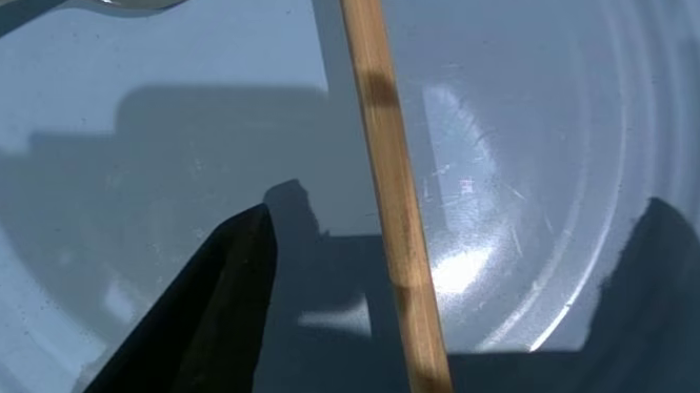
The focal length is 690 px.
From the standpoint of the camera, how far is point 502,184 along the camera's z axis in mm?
147

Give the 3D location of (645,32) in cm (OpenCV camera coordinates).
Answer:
(6.3, -3.5, 14.1)

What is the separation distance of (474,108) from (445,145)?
0.035 feet

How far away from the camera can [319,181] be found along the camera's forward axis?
0.145 metres

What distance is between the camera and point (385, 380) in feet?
0.456

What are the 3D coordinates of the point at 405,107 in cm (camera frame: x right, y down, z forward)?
(1.2, -1.9, 15.1)

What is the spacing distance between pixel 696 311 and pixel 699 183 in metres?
0.027

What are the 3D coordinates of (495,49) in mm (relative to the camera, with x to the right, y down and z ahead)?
(32, -32, 151)

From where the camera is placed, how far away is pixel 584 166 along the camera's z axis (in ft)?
0.473

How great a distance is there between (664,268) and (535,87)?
0.159 ft

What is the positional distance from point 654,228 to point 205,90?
0.323 feet

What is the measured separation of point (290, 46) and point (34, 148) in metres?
0.055

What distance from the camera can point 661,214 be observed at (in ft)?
0.446

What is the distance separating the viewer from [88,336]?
0.463ft

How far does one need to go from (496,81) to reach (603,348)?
6.3cm

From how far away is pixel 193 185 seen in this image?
14.6 cm

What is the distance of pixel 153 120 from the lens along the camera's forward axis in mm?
148

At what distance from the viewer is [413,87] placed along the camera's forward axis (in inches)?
5.96
